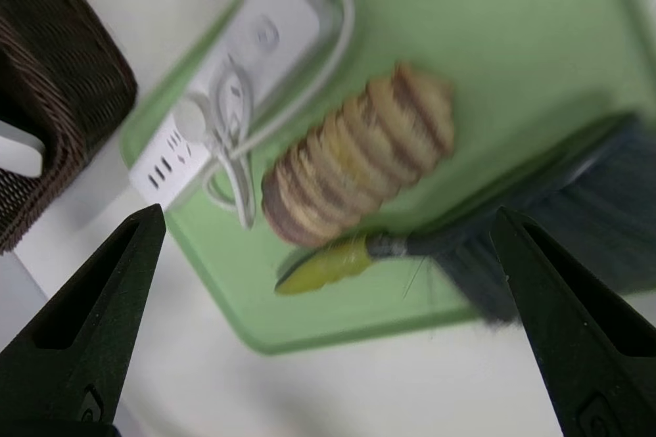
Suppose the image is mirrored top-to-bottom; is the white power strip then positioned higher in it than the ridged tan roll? No
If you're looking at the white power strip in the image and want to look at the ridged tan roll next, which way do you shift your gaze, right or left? Right
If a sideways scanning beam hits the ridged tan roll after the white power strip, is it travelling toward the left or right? Right
